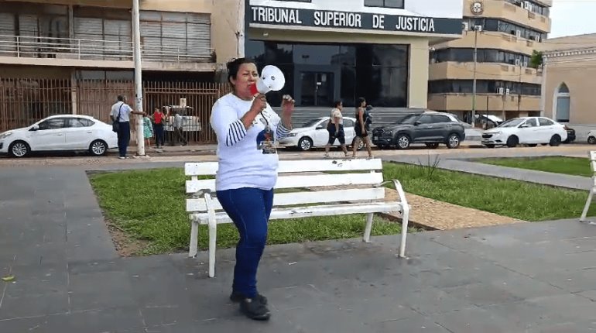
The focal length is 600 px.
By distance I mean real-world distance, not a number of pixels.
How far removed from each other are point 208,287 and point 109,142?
1541 cm

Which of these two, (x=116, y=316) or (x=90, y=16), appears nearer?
(x=116, y=316)

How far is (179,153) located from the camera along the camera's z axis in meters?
20.6

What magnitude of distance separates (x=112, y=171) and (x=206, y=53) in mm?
16494

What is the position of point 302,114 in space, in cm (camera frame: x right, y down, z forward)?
(21, -262, 3022)

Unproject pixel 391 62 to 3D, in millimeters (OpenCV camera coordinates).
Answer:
(5090, -5681, 32906)

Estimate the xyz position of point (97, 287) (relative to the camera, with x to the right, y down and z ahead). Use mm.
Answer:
(-1545, 935, 4656)

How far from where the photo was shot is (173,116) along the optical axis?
24578mm

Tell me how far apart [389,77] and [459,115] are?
27728mm

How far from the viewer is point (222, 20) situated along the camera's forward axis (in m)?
28.5

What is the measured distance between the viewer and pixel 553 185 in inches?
433

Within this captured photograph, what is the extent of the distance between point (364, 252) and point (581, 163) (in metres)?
12.7

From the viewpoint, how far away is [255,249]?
162 inches

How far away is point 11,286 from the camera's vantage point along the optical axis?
469 cm

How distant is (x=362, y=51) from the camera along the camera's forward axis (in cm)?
3241

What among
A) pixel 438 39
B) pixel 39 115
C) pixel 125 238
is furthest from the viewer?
pixel 438 39

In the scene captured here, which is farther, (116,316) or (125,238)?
(125,238)

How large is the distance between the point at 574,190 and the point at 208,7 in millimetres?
21528

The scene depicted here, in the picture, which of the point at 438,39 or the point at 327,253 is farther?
the point at 438,39

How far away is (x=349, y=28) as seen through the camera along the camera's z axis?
30266mm

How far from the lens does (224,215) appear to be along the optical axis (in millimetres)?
5266

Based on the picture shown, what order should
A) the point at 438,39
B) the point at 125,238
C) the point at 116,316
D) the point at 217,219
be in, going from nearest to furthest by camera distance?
1. the point at 116,316
2. the point at 217,219
3. the point at 125,238
4. the point at 438,39

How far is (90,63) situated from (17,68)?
3.23m
